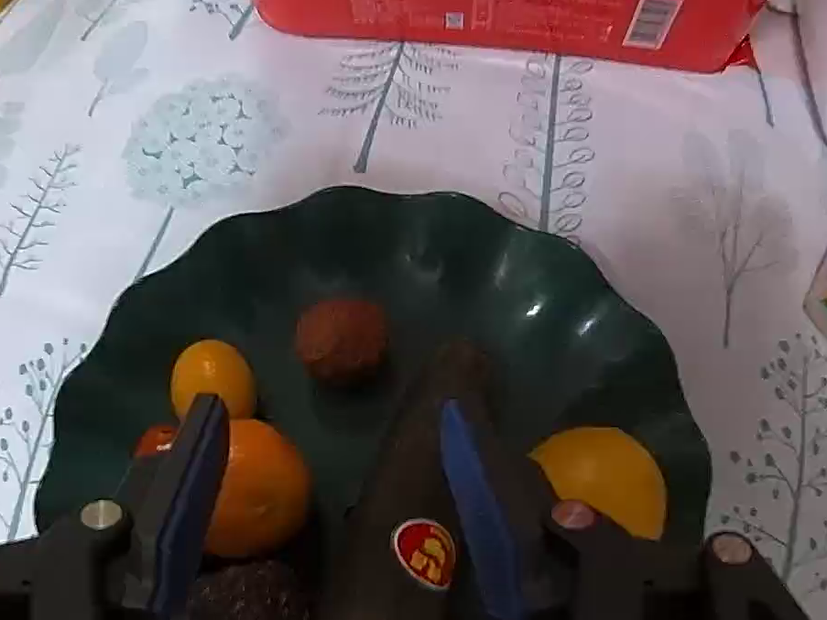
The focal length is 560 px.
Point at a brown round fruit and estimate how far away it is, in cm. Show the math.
Position in the image: (340, 342)
Edges: (294, 341), (387, 341)
Size in pixels = 387 − 294 = 93 px
Real size ≈ 3.2 cm
Depth = focal length × real size ÷ size in pixels = 560 × 3.2 ÷ 93 = 19.3 cm
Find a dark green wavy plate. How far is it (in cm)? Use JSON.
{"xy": [560, 272], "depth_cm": 19.4}
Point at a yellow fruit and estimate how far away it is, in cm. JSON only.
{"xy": [603, 478], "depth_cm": 13.8}
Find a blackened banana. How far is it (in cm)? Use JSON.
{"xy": [406, 511], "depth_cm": 15.0}
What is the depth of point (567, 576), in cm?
6.8
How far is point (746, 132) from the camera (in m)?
0.234
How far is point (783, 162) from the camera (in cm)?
22.4
